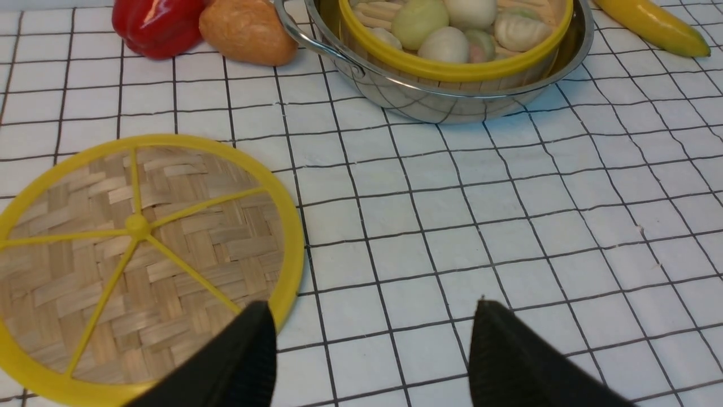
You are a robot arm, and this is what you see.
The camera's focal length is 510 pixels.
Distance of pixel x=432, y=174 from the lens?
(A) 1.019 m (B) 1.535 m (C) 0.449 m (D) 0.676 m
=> (C)
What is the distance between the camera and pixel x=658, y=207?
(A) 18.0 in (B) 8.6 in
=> (A)
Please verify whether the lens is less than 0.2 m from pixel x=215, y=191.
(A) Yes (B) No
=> (B)
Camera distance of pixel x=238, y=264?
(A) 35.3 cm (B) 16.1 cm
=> (A)
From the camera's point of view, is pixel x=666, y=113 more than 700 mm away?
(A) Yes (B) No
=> (B)
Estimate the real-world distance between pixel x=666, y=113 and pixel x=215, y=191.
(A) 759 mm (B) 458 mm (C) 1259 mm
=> (B)
